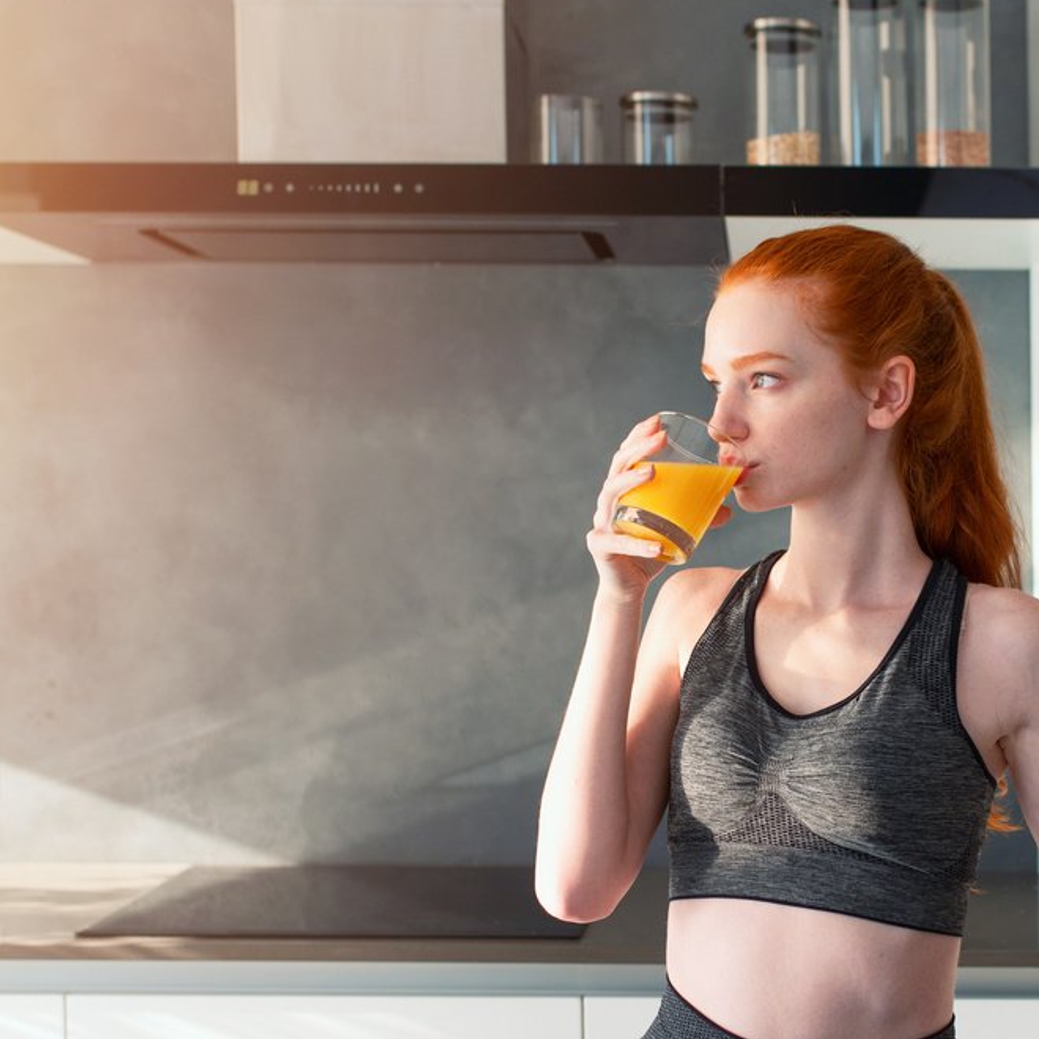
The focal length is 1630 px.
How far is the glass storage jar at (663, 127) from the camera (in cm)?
242.4
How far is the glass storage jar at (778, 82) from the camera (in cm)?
240.8
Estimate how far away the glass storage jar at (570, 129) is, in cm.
242.2
